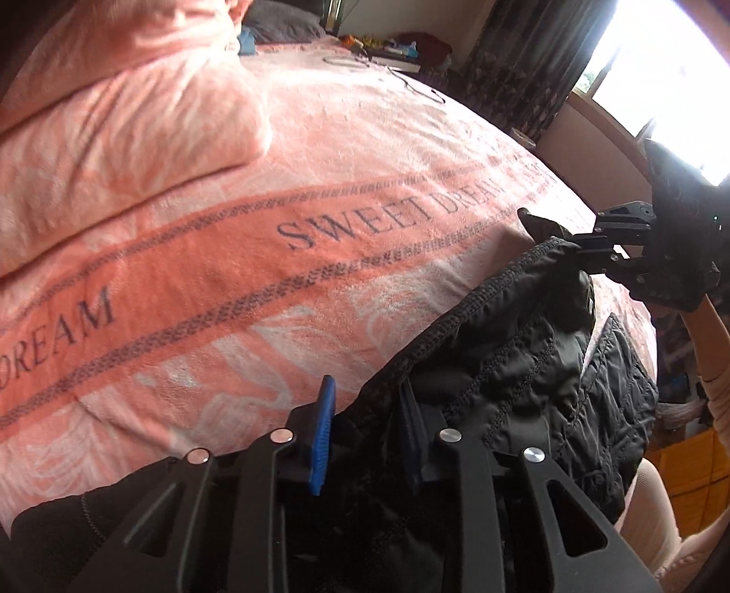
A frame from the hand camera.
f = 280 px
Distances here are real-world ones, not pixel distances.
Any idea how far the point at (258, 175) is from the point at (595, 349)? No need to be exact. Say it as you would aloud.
fifty centimetres

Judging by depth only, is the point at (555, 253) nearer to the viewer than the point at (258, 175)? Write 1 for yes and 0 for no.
1

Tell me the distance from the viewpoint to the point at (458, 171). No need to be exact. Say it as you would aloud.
forty-two centimetres

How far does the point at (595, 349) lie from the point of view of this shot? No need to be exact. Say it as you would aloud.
thirty centimetres

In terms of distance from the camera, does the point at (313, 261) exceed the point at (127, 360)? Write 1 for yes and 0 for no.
1

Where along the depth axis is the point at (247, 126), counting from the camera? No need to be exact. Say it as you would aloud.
twenty-five centimetres

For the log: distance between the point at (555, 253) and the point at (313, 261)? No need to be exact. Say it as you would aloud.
twenty centimetres

